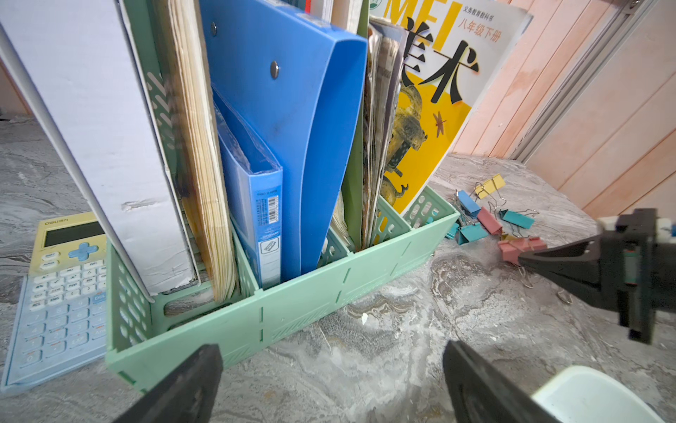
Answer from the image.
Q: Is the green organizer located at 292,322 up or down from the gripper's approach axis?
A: Down
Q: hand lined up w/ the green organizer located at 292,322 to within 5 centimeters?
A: No
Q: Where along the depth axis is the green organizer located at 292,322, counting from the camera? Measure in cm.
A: Around 21.4 centimeters
